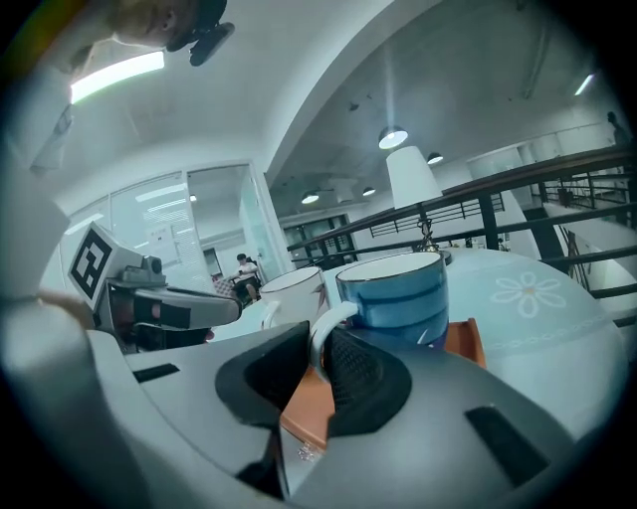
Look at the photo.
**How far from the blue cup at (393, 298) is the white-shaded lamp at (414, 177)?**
I get 0.435 m.

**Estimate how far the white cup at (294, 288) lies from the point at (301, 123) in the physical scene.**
Approximately 1.733 m.

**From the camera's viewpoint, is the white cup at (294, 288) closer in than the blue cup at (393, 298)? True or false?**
False.

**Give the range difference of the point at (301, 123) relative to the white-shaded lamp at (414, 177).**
The point at (301, 123) is 0.880 m farther back.

